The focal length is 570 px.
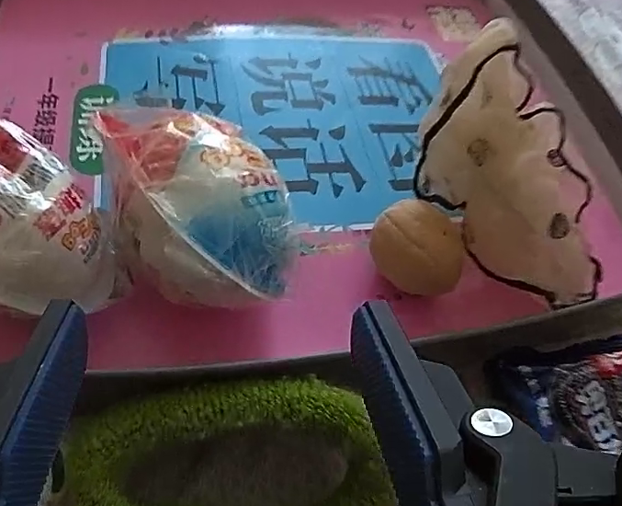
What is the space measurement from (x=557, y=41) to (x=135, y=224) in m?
0.250

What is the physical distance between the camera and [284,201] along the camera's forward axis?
164mm

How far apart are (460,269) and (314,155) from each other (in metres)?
0.079

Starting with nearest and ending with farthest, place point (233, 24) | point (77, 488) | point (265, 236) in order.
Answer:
point (77, 488)
point (265, 236)
point (233, 24)

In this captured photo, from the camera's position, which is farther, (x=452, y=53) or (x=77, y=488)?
(x=452, y=53)

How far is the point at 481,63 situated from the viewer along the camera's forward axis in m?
0.163

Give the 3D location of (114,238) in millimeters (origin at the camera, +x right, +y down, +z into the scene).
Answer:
(-59, -3, 163)

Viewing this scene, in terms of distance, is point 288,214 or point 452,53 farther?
point 452,53

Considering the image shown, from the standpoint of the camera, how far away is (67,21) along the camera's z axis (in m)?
0.245

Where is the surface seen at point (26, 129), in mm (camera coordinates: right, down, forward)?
(-116, -49, 207)

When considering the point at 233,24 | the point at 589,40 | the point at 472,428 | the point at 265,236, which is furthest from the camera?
the point at 589,40

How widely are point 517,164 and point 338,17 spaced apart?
16.1 cm

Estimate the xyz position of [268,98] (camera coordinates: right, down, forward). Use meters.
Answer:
(-0.018, -0.067, 0.242)

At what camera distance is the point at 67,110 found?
0.218 meters

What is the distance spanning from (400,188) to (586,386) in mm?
109

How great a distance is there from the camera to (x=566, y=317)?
0.179 m

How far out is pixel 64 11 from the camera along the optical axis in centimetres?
24.8

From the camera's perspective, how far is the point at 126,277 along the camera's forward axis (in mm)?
172

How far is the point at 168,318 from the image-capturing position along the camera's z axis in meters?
0.180

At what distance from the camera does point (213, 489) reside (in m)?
0.156

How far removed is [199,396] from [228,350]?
36 mm

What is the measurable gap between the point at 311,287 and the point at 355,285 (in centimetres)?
1.6

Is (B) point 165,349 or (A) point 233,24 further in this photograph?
(A) point 233,24
